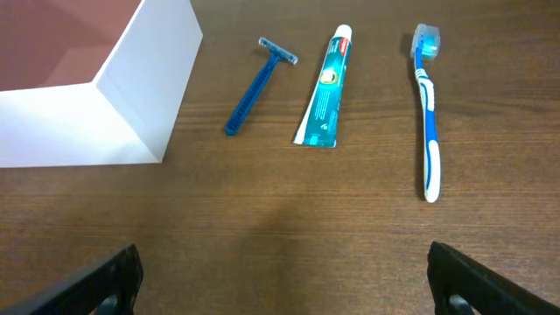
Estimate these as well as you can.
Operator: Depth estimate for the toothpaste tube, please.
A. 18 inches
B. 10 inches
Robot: B
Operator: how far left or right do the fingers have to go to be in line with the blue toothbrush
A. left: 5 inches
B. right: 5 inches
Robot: B
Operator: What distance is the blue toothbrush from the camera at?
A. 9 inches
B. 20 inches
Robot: A
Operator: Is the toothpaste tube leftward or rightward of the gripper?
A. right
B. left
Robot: A
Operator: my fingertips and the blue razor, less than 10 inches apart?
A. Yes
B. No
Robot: A
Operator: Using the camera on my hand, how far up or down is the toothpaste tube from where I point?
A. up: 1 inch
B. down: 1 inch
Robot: A
